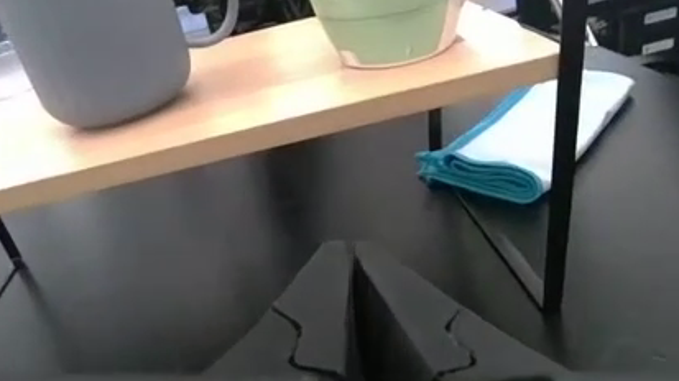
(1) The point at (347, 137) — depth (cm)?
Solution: Approx. 55.3 cm.
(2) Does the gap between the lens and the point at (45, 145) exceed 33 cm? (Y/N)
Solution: N.
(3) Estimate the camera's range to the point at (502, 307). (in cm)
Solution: Approx. 31.3 cm.
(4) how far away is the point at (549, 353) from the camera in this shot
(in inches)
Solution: Approx. 11.1 in.
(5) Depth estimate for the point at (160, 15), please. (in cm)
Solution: Approx. 25.7 cm.
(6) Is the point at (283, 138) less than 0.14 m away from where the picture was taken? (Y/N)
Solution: N.
